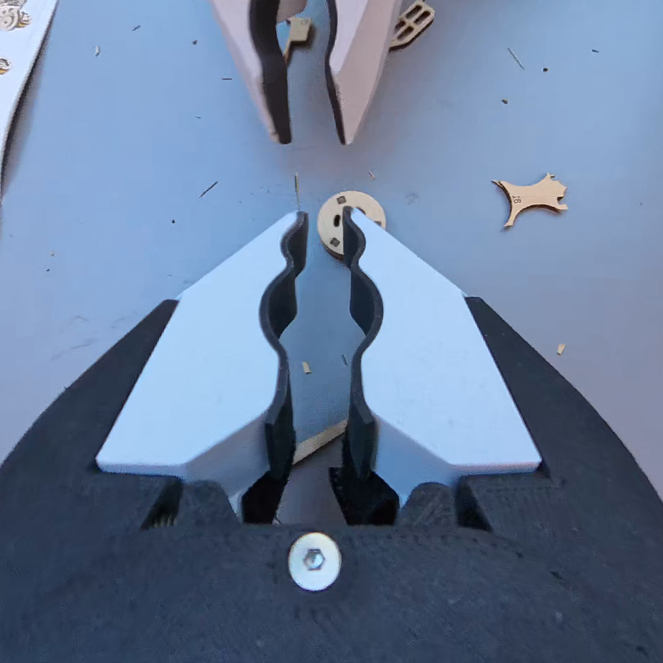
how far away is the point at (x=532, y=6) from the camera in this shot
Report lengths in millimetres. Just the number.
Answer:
177
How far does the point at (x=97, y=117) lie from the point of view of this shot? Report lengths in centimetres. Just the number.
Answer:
18.7
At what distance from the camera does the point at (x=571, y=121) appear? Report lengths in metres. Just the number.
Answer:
0.169
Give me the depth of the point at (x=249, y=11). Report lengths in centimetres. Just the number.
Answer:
12.2
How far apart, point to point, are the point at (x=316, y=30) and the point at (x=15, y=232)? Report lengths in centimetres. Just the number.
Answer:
16.1
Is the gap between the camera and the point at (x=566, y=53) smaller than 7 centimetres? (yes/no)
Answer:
No.
